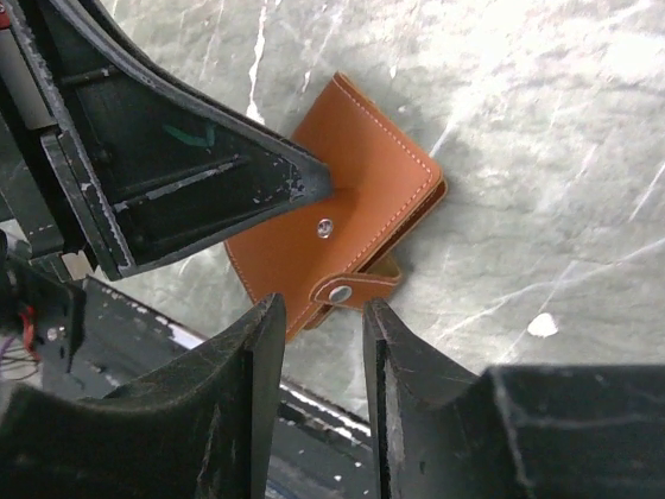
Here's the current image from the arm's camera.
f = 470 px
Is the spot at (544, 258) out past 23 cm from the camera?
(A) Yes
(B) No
(B)
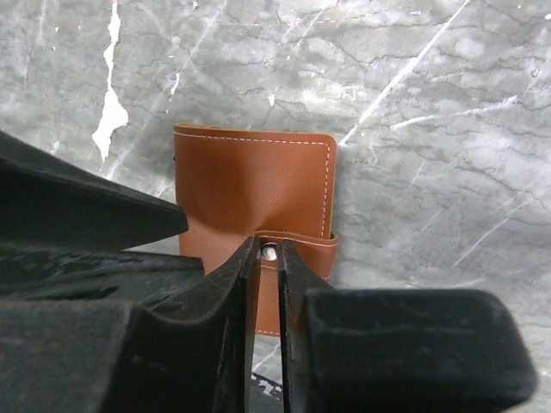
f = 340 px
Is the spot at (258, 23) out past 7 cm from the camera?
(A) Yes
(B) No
(A)
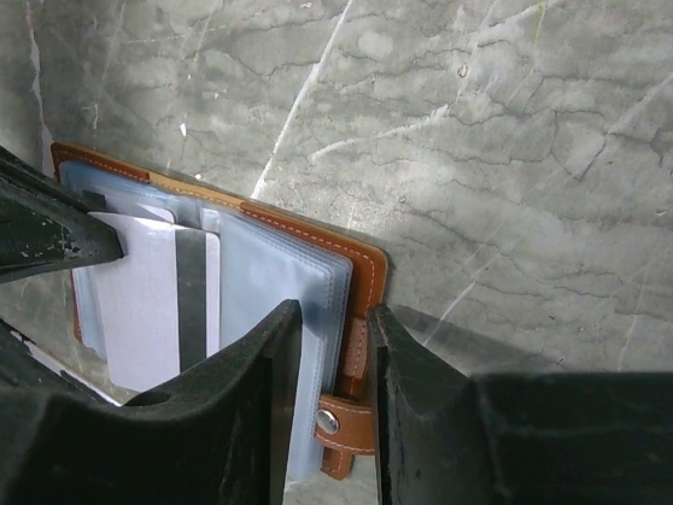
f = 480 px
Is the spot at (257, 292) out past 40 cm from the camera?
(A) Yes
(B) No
(B)
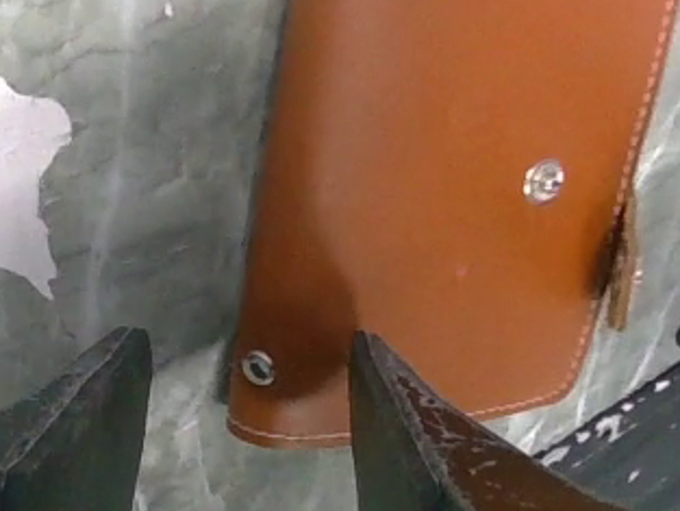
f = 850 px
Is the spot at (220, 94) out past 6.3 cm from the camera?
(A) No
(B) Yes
(B)
